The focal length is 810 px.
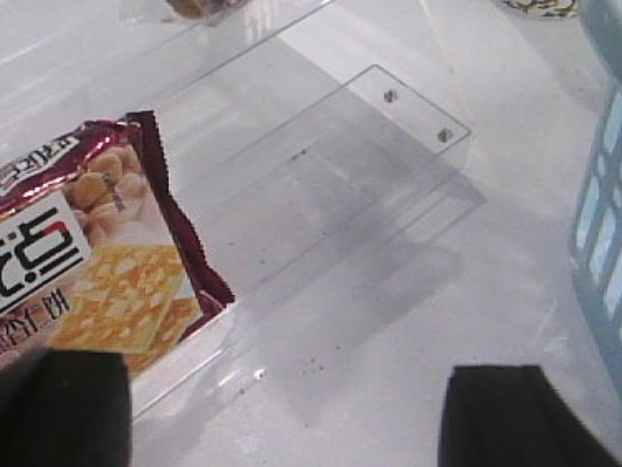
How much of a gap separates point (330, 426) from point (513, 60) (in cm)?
28.6

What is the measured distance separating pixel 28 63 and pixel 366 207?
254 millimetres

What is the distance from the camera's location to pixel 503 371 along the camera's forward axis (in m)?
0.110

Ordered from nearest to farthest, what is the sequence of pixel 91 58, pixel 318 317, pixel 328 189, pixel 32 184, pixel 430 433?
pixel 32 184, pixel 430 433, pixel 318 317, pixel 328 189, pixel 91 58

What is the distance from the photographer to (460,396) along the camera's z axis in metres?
0.104

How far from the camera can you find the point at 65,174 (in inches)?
12.47

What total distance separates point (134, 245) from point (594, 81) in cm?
33.0

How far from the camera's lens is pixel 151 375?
0.401 m

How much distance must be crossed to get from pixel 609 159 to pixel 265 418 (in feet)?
0.646

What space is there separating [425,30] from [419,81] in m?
0.052

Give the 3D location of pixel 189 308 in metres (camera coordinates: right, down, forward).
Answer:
(-0.058, 0.036, 0.385)

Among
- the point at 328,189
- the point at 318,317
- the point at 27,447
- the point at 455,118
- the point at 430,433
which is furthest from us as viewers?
the point at 455,118

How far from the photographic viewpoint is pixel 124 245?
0.344 metres

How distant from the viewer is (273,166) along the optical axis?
48.8cm

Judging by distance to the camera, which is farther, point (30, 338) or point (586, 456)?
point (30, 338)

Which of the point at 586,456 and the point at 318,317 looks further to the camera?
the point at 318,317

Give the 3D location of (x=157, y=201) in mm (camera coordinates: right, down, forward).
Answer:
(-66, -14, 350)

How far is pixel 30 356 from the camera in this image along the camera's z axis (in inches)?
4.24

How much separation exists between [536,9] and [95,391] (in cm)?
52.1

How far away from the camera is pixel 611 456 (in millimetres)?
91

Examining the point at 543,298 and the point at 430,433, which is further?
the point at 543,298

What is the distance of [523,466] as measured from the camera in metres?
0.089

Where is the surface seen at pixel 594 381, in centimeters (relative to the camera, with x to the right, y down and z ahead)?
(13.9, 7.2, 40.2)
